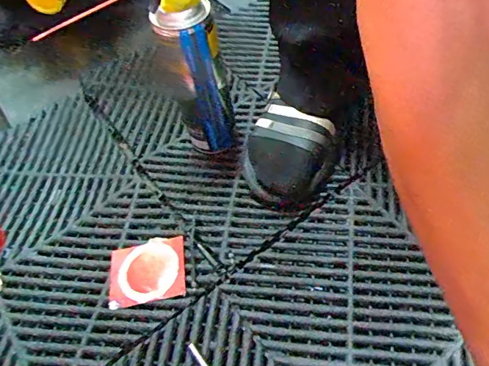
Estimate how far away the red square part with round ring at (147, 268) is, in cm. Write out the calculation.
Endpoints: (109, 274), (185, 273)
Physical span ≈ 8.6 cm
Apparent span = √((185 - 109)² + (274 - 273)²) = 76 px
Focal length ≈ 460 px
Depth = focal length · physical span / apparent span = 460 · 8.6 / 76 = 52.1 cm
